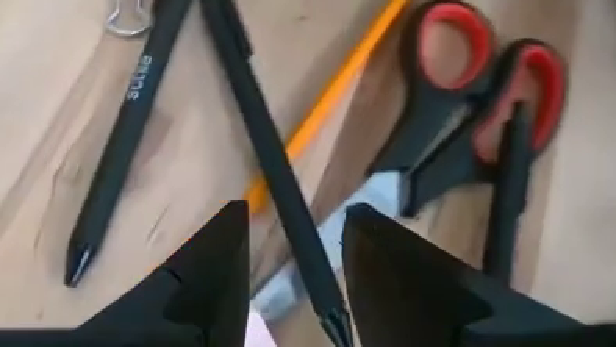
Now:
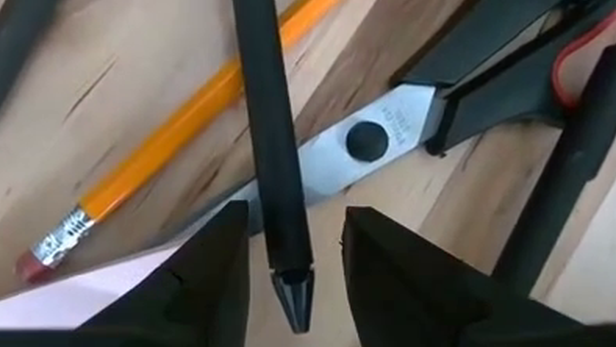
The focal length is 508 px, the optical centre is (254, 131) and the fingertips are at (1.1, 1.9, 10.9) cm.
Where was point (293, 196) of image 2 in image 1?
[320, 256]
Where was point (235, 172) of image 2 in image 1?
[275, 257]
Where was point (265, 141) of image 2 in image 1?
[291, 222]
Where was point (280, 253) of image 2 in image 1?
[320, 301]
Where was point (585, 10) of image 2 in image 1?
[484, 101]
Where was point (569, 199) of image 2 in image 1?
[511, 231]
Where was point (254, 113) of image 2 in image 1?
[279, 203]
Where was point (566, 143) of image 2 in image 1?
[498, 192]
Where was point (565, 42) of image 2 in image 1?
[477, 124]
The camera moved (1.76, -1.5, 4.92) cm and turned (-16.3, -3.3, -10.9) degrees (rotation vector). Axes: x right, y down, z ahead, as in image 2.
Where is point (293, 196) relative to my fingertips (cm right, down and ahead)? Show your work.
In image 1: (320, 256)
Lens distortion: small
Corrected for the turn = (320, 256) rotated by (16.3, 3.3, 10.9) degrees = (337, 123)
Parallax in y = 123 - 196 = -73 px
Pixels from centre = 123 - 131 = -8 px
Depth = (focal length × move down - pixels from centre × move ahead) / parallax = (508 × (-1.5) - (-8) × 4.92) / (-73) = (-762 - (-39.36)) / (-73) = -722.64 / (-73) = 9.9 cm
Right of the camera = (x - centre x) × depth / focal length = (293 - 254) × 9.9 / 508 = 0.8 cm
Down from the camera = (y - centre y) × depth / focal length = (196 - 131) × 9.9 / 508 = 1.3 cm
From the fingertips = (right, down, depth) - fingertips = (0.8, 1.3, 9.9) - (1.1, 1.9, 10.9) = (-0.3, -0.6, -1.0) cm
Is that point where the fingertips would close? yes
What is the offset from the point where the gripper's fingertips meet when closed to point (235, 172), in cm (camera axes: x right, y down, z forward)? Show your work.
In image 1: (275, 257)
Lens distortion: small
Corrected for the turn = (275, 257) rotated by (16.3, 3.3, 10.9) degrees = (293, 115)
Parallax in x = 293 - 235 = 58 px
Pixels from centre = 293 - 254 = 39 px
Depth = (focal length × move right - pixels from centre × move ahead) / parallax = (508 × 1.76 - 39 × 4.92) / 58 = (894.08 - 191.88) / 58 = 702.2 / 58 = 12.1 cm
Right of the camera = (x - centre x) × depth / focal length = (235 - 254) × 12.1 / 508 = -0.5 cm
Down from the camera = (y - centre y) × depth / focal length = (172 - 131) × 12.1 / 508 = 1.0 cm
From the fingertips = (right, down, depth) - fingertips = (-0.5, 1.0, 12.1) - (1.1, 1.9, 10.9) = (-1.6, -0.9, 1.2) cm
Is that point where the fingertips would close? maybe
